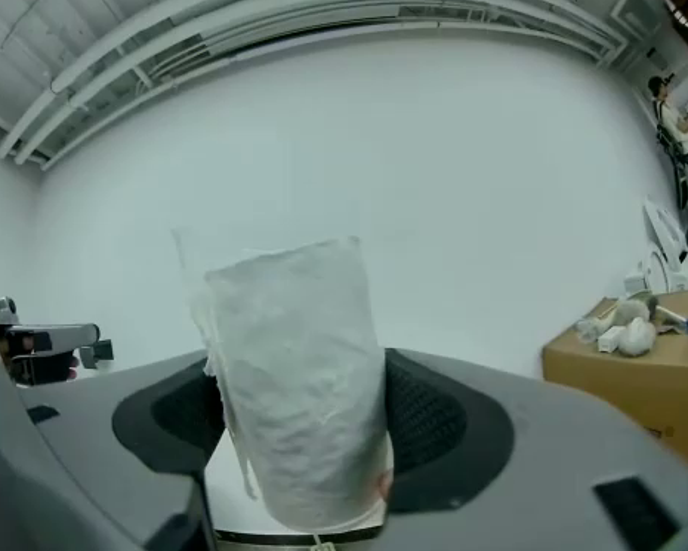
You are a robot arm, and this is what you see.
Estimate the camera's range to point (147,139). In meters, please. 0.816 m.
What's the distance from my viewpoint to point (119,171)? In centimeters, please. 79.5 cm.
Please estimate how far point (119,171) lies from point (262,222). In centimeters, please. 102.4 cm.
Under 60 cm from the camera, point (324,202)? No.
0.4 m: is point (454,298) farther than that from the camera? Yes.
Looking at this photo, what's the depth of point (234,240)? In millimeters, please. 809 mm.
